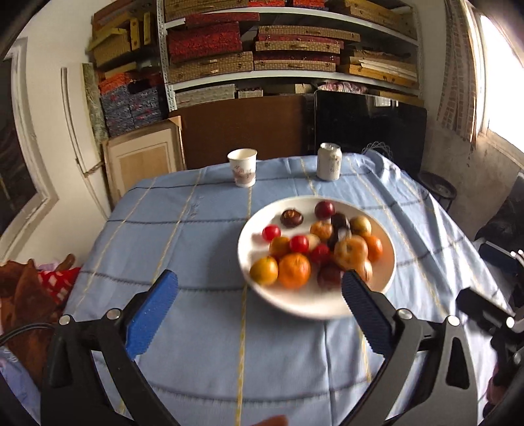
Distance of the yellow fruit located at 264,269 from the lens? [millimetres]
Roughly 248 millimetres.
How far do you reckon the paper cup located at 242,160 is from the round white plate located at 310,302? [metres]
Close to 0.346 metres.
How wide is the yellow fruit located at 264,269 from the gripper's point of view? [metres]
0.038 metres or so.
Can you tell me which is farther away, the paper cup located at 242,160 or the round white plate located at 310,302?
Probably the paper cup.
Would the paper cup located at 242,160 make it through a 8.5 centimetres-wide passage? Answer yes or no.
Yes
